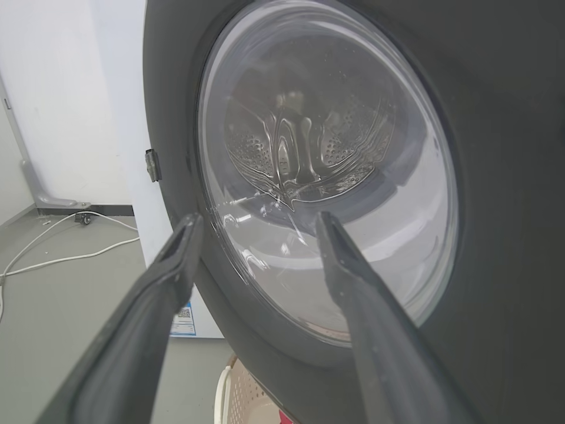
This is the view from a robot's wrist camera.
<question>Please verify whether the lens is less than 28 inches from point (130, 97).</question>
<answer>yes</answer>
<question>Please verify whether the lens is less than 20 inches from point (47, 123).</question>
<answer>no</answer>
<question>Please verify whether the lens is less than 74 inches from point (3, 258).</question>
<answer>yes</answer>
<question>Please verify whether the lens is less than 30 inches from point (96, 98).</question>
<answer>no</answer>
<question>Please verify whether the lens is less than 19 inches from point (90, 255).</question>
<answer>no</answer>
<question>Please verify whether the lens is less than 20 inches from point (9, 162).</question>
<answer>no</answer>
